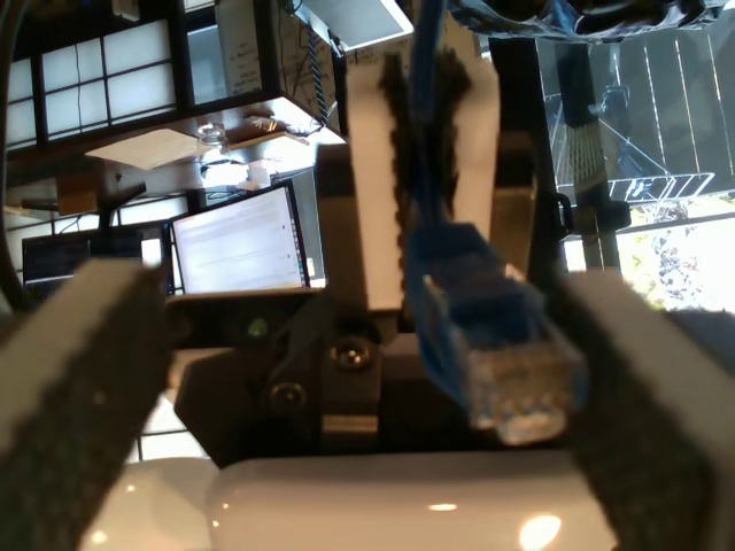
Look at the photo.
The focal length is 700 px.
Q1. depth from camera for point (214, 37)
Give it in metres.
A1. Close to 2.57 metres.

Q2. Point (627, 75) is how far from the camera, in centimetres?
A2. About 290 centimetres from the camera.

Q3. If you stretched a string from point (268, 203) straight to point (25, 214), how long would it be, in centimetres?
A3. It comes to 89 centimetres.

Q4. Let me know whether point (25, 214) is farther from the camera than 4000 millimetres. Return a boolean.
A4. False

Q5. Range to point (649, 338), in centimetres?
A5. 10 centimetres or so.

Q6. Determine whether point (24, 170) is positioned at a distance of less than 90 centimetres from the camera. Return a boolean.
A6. False

